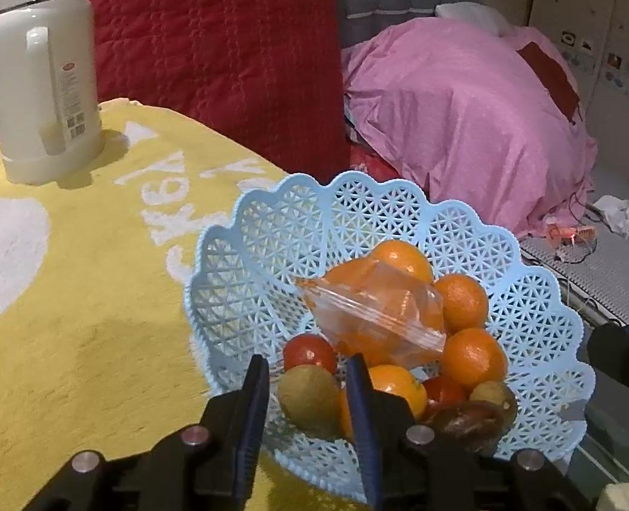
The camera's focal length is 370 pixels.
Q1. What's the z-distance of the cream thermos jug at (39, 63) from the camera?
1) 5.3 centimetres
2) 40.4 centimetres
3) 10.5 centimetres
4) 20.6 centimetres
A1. 4

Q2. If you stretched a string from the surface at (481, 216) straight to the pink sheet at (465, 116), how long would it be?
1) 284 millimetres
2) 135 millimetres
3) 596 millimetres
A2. 1

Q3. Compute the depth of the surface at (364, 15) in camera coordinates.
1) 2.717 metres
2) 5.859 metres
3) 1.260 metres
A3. 3

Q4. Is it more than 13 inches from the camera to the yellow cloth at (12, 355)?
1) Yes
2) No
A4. 2

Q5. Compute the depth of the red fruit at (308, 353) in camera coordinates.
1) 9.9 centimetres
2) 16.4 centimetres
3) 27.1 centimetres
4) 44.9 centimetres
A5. 2

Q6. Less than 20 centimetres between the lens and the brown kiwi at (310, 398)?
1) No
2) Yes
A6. 2

